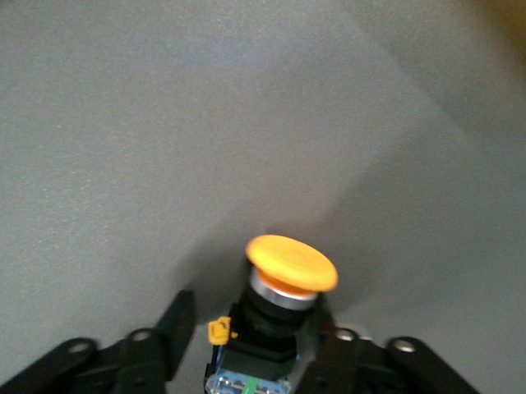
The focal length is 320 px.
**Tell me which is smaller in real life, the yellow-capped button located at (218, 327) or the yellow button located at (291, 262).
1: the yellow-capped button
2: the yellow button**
1: the yellow-capped button

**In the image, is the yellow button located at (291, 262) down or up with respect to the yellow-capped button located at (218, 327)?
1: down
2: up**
2: up

